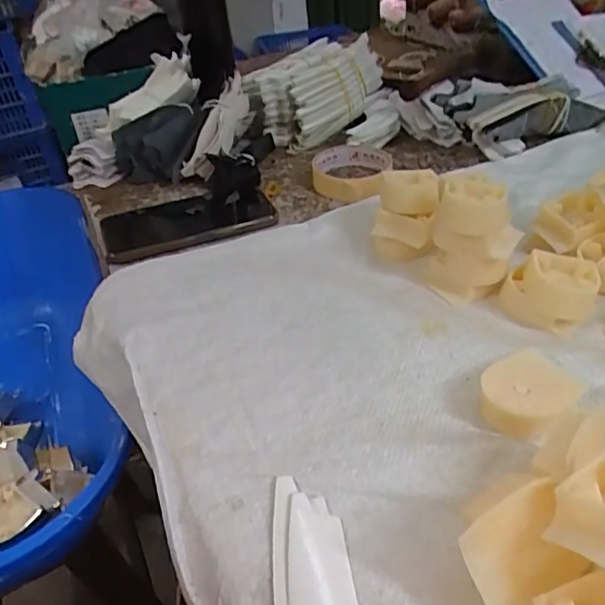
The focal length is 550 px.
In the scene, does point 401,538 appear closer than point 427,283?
Yes

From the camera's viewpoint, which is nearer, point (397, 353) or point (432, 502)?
point (432, 502)

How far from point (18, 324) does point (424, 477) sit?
699mm

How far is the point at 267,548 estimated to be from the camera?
29.2cm

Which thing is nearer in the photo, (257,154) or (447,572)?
(447,572)

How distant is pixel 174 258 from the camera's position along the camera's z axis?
1.627 feet

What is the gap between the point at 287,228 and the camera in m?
0.544

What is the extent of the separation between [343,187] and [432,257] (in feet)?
0.555

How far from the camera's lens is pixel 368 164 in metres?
0.651

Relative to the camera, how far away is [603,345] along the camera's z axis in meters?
0.391

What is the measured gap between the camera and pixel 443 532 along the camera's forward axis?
0.952ft

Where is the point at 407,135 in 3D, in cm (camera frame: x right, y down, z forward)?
(13.4, -21.3, 70.9)

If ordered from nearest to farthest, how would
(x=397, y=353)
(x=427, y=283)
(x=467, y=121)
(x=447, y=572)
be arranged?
(x=447, y=572), (x=397, y=353), (x=427, y=283), (x=467, y=121)

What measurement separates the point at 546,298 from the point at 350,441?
0.612 ft

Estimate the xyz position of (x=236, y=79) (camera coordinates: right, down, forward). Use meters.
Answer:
(-0.082, -0.277, 0.691)

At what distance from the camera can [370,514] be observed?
304 millimetres

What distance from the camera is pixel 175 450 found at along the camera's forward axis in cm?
34.5

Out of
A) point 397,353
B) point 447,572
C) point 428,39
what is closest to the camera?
point 447,572

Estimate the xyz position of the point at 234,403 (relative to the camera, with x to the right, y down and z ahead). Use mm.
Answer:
(-45, 67, 368)

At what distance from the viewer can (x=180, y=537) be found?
31.0cm

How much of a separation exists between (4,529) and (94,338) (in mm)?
193

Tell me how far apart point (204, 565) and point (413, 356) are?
19.1cm

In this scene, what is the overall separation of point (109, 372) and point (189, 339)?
0.070 m
